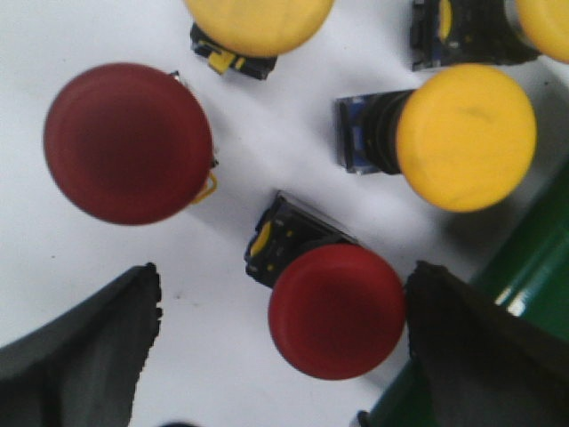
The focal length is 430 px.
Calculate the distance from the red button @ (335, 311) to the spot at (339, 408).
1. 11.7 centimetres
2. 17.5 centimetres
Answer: 1
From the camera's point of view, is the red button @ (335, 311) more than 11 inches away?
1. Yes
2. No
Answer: 2
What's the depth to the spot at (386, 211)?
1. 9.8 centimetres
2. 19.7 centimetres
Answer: 2
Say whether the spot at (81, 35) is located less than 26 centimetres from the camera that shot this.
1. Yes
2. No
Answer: 1
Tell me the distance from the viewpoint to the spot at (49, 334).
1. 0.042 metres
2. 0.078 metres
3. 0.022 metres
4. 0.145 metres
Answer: 2
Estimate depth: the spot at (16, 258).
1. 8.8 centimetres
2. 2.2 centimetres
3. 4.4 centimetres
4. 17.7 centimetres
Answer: 4
